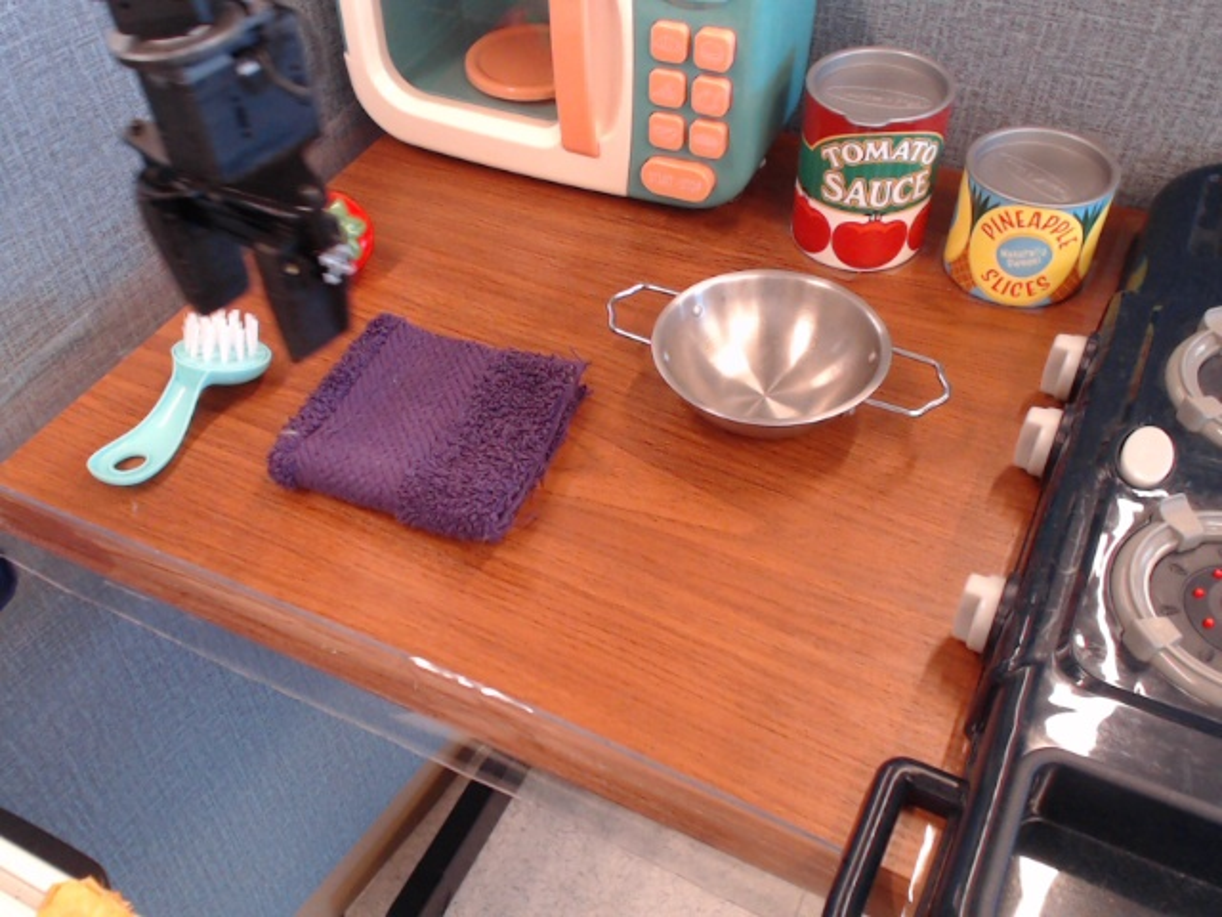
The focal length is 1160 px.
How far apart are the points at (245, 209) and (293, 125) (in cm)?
3.4
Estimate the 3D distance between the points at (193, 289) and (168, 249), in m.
0.02
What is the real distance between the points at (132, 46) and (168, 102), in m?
0.02
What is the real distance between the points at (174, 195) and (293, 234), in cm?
6.7
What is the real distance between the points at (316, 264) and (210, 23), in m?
0.08
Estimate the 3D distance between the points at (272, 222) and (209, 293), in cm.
6.2
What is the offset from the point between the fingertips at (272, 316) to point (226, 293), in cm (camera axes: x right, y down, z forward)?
-2.1, -1.0, 1.3
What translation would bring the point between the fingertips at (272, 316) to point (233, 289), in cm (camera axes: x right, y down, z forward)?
-1.9, -1.2, 1.5
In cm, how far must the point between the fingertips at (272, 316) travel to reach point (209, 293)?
2.8
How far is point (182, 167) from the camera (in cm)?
38.2
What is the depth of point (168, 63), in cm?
34.4
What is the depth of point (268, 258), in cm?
37.4
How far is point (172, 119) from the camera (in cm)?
36.8
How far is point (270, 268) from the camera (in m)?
0.38
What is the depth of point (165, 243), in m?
0.42
